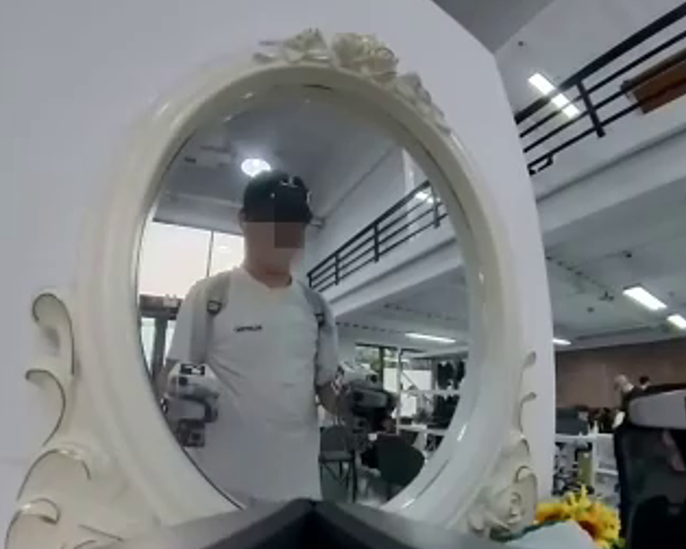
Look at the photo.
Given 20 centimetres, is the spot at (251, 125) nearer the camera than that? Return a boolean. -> False
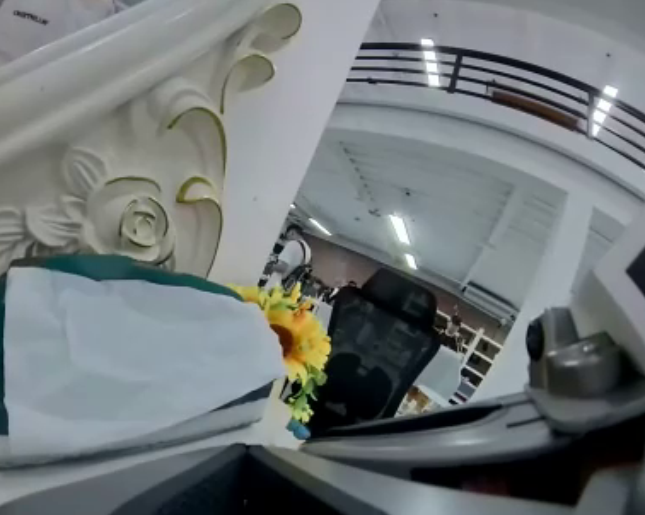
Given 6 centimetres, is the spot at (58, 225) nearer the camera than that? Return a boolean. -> False
